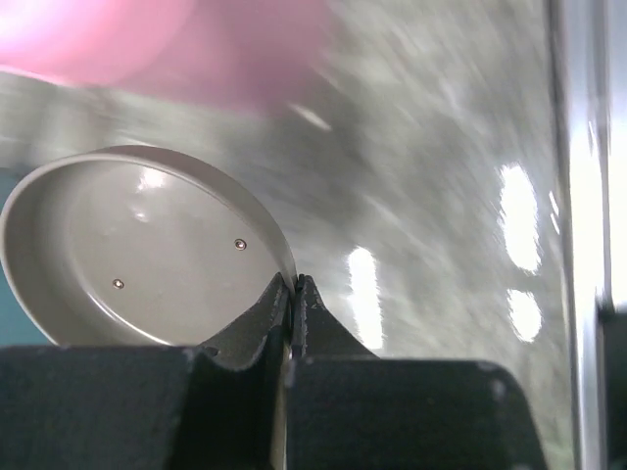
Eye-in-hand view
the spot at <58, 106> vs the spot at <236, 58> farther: The spot at <58, 106>
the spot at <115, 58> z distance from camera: 27.1 cm
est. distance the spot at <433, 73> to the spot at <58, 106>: 27.6 cm
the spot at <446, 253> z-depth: 23.4 cm
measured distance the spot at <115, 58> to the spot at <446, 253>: 26.5 cm
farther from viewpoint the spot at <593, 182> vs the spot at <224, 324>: The spot at <593, 182>
